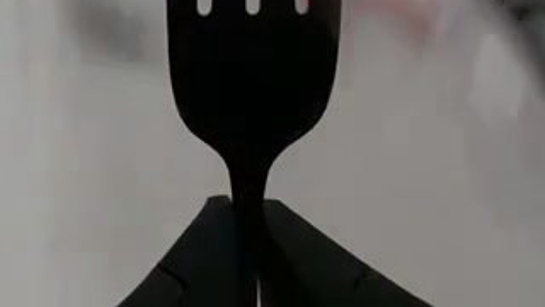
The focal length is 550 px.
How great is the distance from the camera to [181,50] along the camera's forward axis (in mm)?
93

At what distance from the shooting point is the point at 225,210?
99mm

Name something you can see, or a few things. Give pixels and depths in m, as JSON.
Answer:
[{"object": "black fork", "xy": [252, 72], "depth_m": 0.095}]

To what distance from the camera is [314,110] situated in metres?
0.097

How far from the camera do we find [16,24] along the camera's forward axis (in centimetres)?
40.7

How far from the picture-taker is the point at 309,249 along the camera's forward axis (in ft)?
0.275

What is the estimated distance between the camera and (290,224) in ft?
0.312

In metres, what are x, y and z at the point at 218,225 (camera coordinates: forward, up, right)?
(0.091, -0.012, -0.009)

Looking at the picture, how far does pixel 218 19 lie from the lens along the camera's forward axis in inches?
3.66

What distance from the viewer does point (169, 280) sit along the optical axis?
7.1cm
